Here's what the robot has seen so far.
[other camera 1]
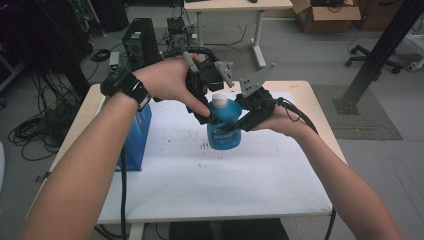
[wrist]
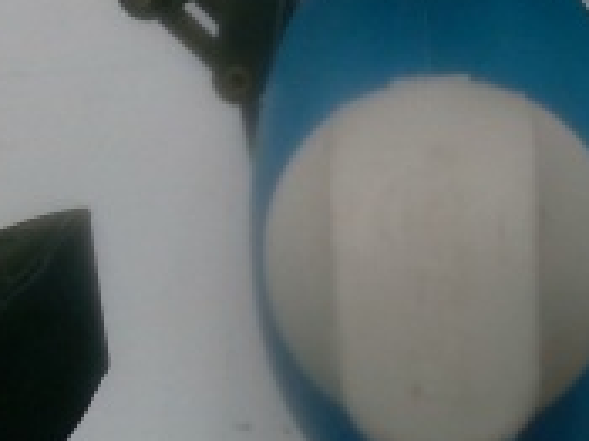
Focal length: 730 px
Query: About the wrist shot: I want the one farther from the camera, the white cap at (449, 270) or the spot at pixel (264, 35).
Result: spot at pixel (264, 35)
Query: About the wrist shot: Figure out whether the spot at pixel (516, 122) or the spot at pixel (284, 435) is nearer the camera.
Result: spot at pixel (516, 122)
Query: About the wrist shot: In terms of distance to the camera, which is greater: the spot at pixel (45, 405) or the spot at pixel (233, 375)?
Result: spot at pixel (233, 375)
